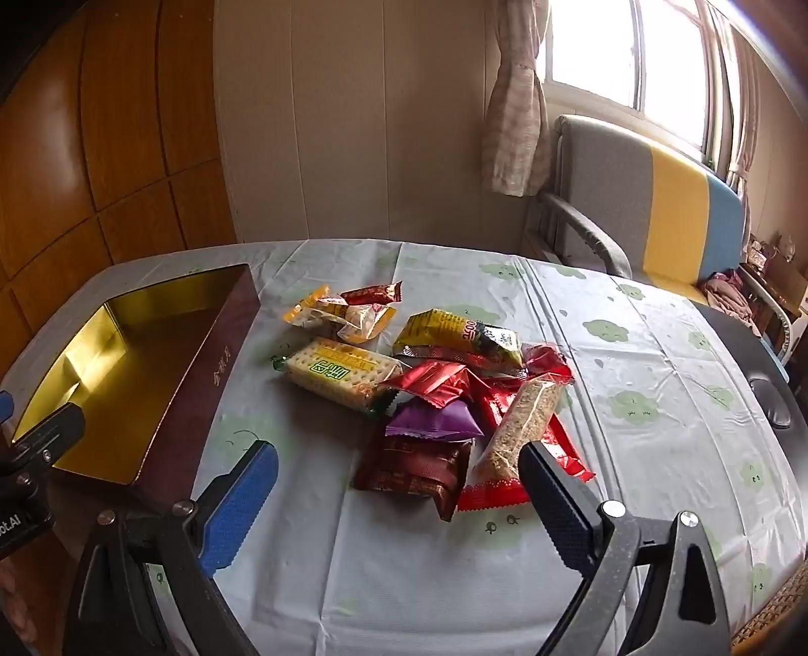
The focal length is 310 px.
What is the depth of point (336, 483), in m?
0.18
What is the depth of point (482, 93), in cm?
86.1
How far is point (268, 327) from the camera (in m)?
0.31
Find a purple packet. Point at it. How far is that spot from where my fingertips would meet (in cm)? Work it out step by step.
Where the fingertips would meet: at (399, 438), depth ≈ 12.9 cm
Purple packet: at (453, 422), depth ≈ 18.0 cm
Forward = object depth - fingertip depth = 18.0 - 12.9 = 5.1 cm
Right of the fingertips ≈ 3.3 cm
Down from the fingertips ≈ 0.5 cm
Distance = √(forward² + right² + down²) = √(5.1² + 3.3² + 0.5²) = 6.1 cm
